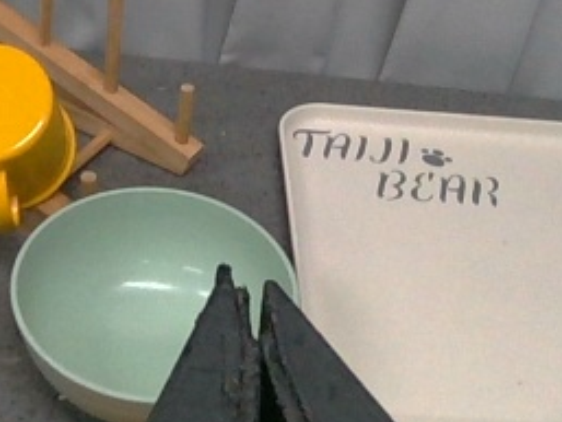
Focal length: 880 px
Depth-wise, which is further back, the surface at (202, 134) or the surface at (340, 333)? the surface at (202, 134)
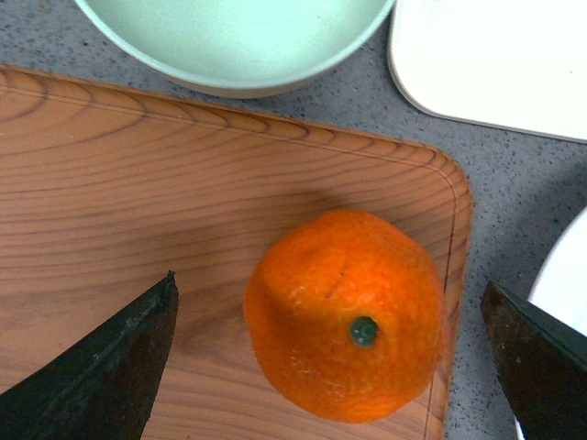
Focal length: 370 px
Depth-wise, which is further back, the surface at (107, 363) or the surface at (384, 266)? the surface at (384, 266)
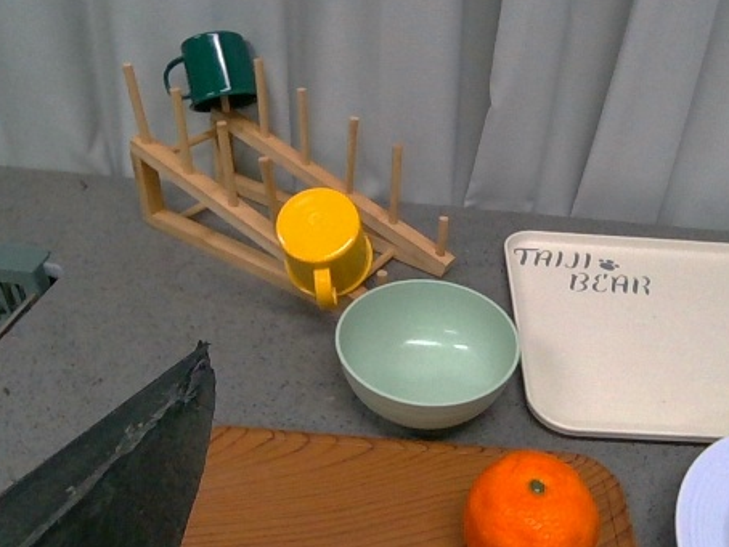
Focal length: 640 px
Depth-wise, which is further back, the surface at (551, 20) or the surface at (259, 514)? the surface at (551, 20)
